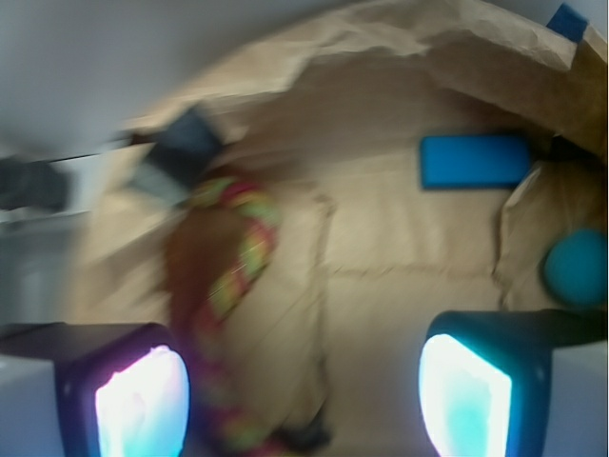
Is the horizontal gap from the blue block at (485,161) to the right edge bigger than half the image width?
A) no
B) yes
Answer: A)
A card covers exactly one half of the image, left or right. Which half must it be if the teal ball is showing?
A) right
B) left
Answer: B)
